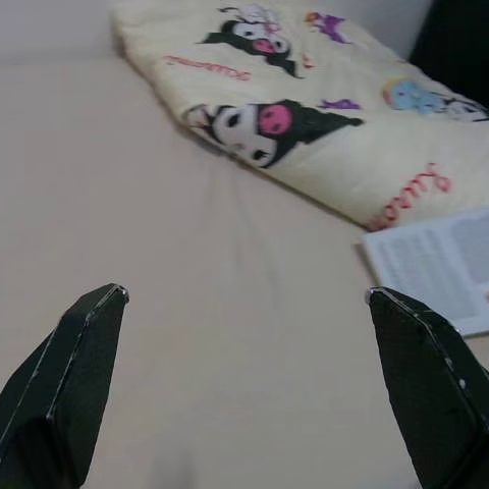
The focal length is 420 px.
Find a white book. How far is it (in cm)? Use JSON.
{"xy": [475, 264], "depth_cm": 48.5}
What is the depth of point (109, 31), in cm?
82.1
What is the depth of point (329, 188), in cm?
55.6
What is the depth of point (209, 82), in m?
0.67
